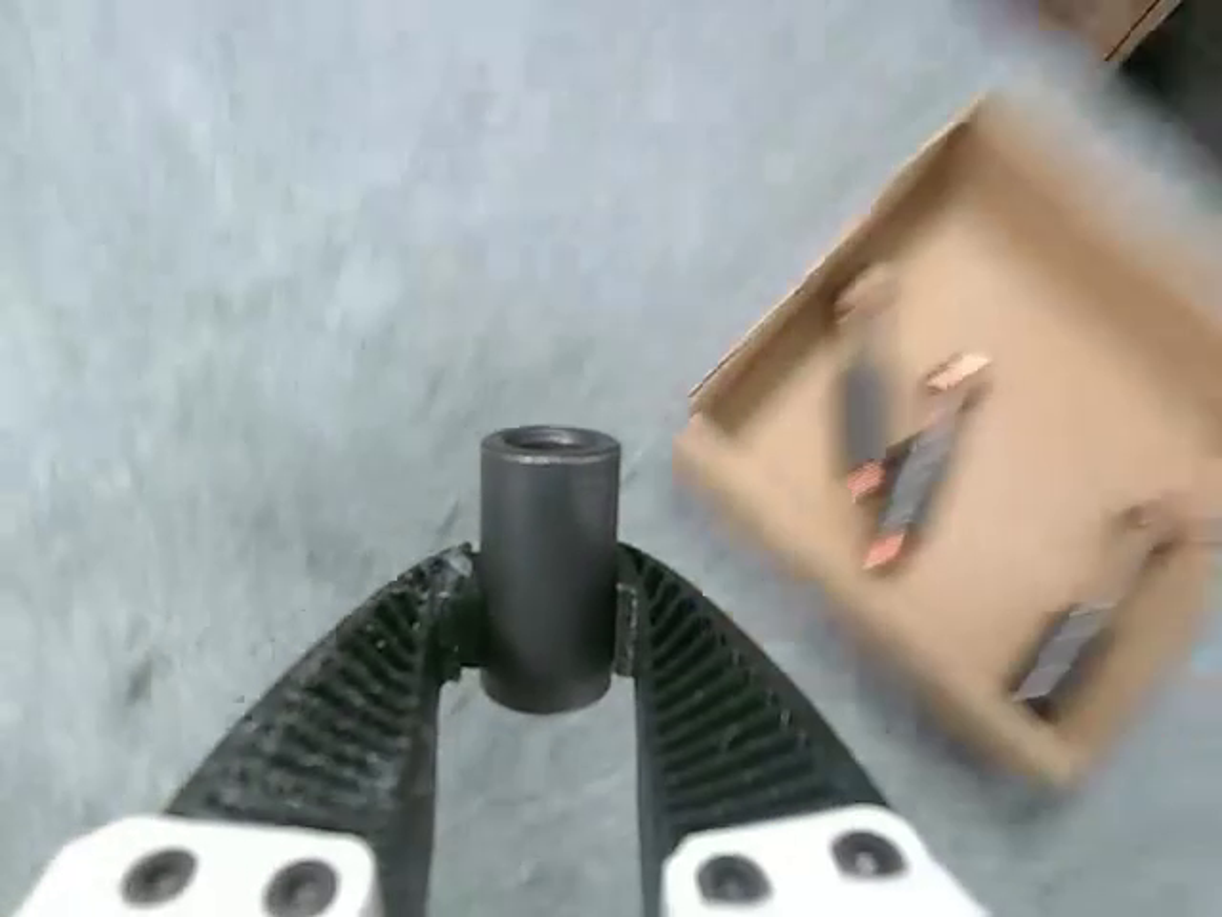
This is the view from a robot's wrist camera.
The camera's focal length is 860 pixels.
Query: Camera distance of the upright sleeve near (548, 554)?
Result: Roughly 0.120 m from the viewpoint.
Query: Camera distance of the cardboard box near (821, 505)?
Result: Roughly 0.292 m from the viewpoint.
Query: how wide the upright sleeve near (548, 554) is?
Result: I'd put it at 0.020 m.
